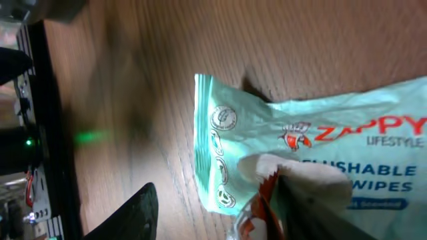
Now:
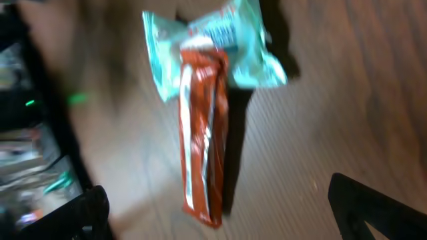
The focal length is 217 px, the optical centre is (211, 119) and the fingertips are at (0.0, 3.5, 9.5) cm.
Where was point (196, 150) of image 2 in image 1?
out of view
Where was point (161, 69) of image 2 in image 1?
[211, 165]
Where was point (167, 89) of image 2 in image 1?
[217, 204]
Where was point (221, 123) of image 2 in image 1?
out of view
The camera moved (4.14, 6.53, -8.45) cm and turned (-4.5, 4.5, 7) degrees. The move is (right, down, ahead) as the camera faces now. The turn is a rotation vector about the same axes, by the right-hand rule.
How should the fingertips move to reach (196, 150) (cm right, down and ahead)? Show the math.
Same point in image 1: out of view, so can't triangulate
Estimated depth ≈ 19.1 cm
Right of the camera = (x - centre x) * depth / focal length = (196 - 211) * 19.1 / 217 = -1.3 cm
Down from the camera = (y - centre y) * depth / focal length = (150 - 119) * 19.1 / 217 = 2.7 cm
Offset = (right, down, depth) - fingertips = (-1.3, 2.7, 19.1) - (0.0, 3.5, 9.5) = (-1.3, -0.8, 9.6) cm
Between the fingers? no
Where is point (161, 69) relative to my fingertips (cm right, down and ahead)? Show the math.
Same point in image 1: (211, 165)
Lens distortion: small
With the camera's turn undone = (211, 165) rotated by (4.5, -4.5, -7) degrees = (199, 148)
Parallax in y = 148 - 69 = 79 px
Pixels from centre = 148 - 119 = 29 px
Depth = (focal length * move down - pixels from centre * move ahead) / parallax = (217 * 6.53 - 29 * (-8.45)) / 79 = (1417.01 - (-245.05)) / 79 = 1662.06 / 79 = 21.0 cm
Right of the camera = (x - centre x) * depth / focal length = (161 - 211) * 21.0 / 217 = -4.8 cm
Down from the camera = (y - centre y) * depth / focal length = (69 - 119) * 21.0 / 217 = -4.8 cm
Offset = (right, down, depth) - fingertips = (-4.8, -4.8, 21.0) - (0.0, 3.5, 9.5) = (-4.8, -8.3, 11.5) cm
Between the fingers? no
